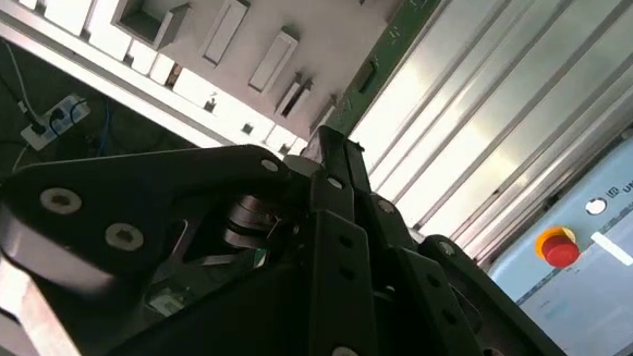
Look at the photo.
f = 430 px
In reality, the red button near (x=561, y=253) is 3.0 cm wide.
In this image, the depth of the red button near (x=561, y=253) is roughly 38.7 cm.
